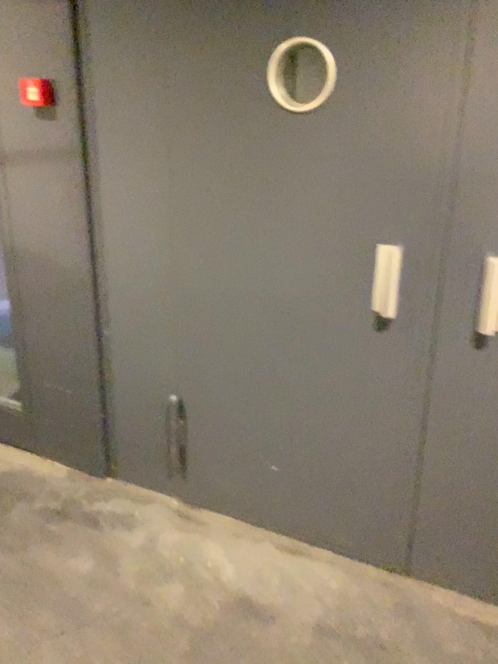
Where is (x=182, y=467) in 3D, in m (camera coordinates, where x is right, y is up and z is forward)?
(-0.26, -0.52, 2.45)

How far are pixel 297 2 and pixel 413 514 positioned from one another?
1569 mm

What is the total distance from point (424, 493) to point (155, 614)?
908 millimetres

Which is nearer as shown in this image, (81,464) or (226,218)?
(226,218)

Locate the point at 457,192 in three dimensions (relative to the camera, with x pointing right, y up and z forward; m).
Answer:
(0.55, 0.37, 1.67)

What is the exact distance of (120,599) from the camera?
2.01 m

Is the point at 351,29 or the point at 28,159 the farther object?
the point at 28,159

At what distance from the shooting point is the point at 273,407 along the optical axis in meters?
2.16

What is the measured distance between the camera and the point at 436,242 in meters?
1.74

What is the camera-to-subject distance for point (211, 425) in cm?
232

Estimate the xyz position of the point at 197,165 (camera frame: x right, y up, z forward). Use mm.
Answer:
(-165, 529, 1999)

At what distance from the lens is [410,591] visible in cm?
206

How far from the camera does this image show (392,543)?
213 centimetres

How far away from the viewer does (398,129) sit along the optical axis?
1689 millimetres

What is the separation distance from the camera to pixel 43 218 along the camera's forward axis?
2321 mm

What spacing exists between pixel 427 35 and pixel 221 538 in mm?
1743

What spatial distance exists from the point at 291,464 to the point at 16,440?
1328 mm

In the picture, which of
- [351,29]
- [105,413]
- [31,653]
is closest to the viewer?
[351,29]

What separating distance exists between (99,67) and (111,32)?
119 mm

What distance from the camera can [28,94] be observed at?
7.10 ft

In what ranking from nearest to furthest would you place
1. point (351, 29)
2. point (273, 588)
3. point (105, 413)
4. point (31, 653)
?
point (351, 29)
point (31, 653)
point (273, 588)
point (105, 413)

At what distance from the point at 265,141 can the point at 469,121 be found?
58 cm

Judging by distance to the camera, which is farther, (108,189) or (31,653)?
(108,189)
